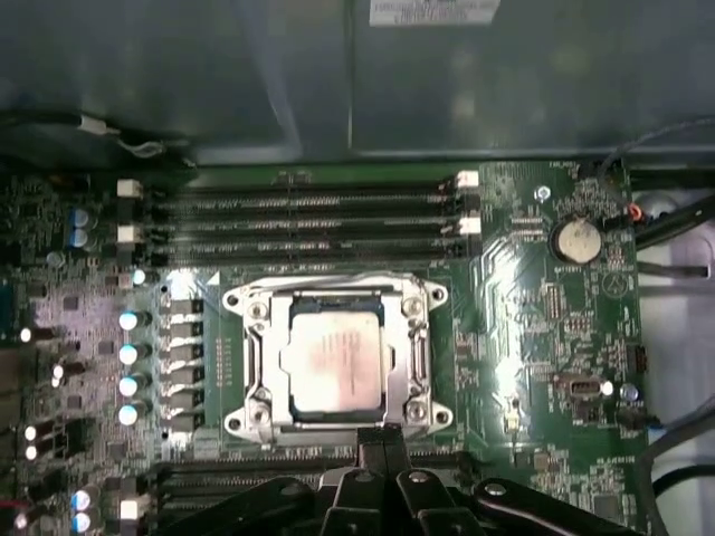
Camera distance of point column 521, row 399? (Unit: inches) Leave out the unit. 8.0
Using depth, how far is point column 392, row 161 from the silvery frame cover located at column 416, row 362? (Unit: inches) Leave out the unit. 3.7
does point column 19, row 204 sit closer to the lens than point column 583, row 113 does No.
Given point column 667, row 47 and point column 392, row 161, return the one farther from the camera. point column 392, row 161
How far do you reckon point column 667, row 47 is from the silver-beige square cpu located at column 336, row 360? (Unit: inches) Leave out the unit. 6.2
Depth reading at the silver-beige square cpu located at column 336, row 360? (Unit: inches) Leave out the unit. 7.7
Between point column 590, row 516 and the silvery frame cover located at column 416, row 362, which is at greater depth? silvery frame cover located at column 416, row 362
